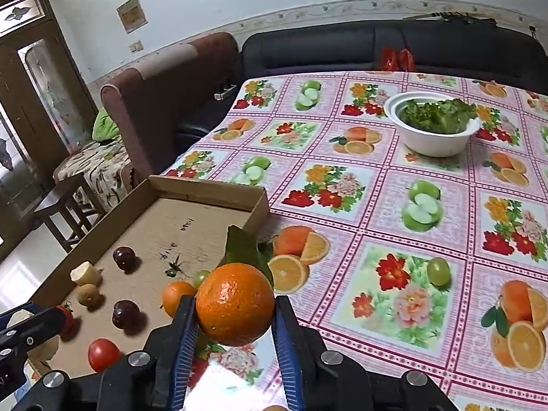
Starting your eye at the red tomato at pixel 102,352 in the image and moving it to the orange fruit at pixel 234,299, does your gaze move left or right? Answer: right
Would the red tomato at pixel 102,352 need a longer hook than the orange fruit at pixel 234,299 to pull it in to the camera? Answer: yes
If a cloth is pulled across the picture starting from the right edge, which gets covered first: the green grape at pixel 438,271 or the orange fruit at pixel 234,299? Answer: the green grape
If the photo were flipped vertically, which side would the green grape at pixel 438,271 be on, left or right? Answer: right
